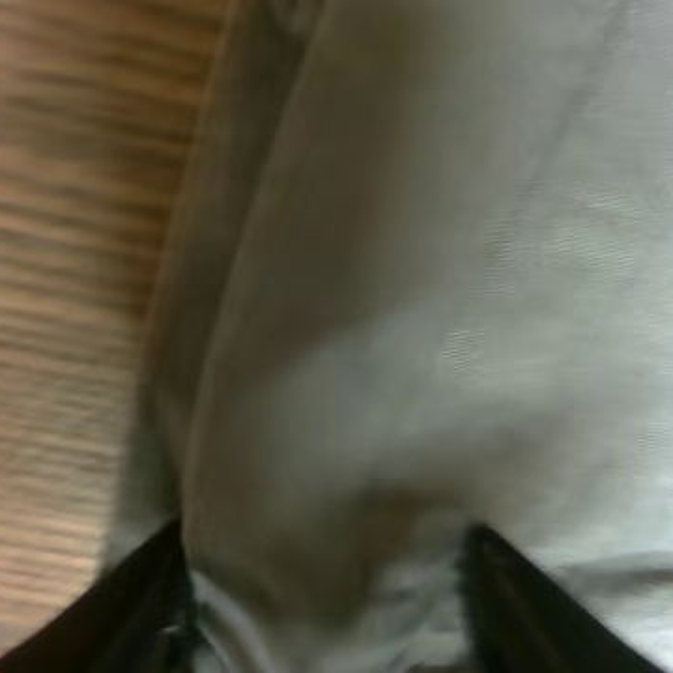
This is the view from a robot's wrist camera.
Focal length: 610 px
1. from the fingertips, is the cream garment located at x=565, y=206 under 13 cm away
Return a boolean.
true
